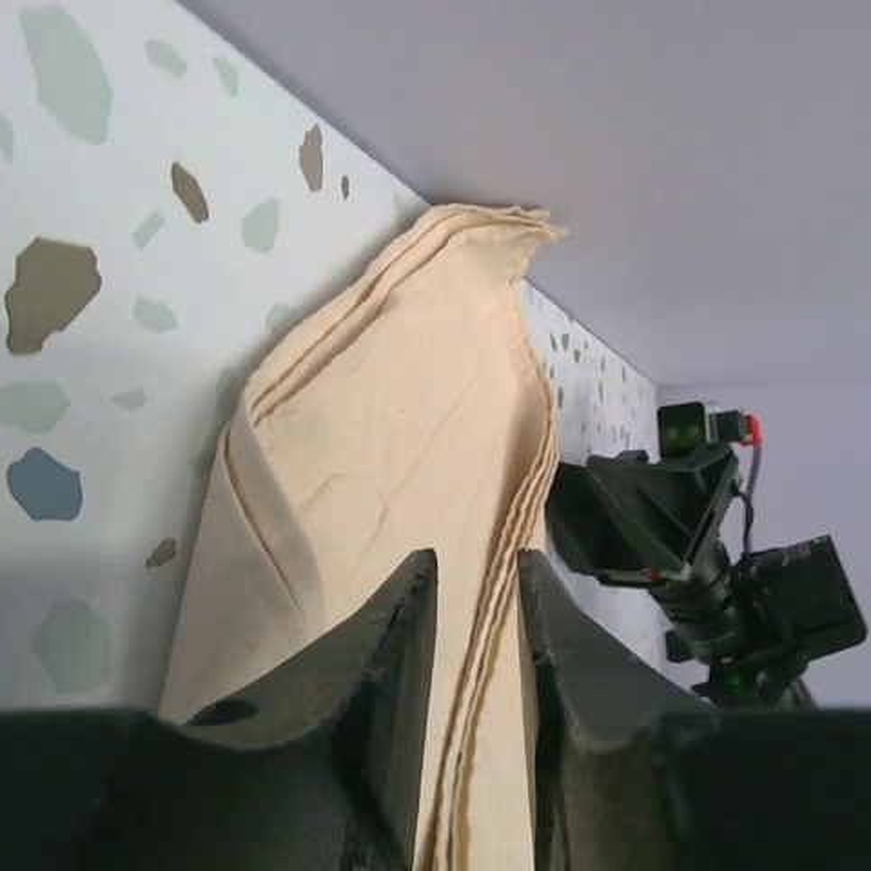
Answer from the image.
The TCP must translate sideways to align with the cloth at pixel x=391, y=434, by 0.04 m left.
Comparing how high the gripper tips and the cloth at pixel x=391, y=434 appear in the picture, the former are lower.
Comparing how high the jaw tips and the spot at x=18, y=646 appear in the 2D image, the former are higher.
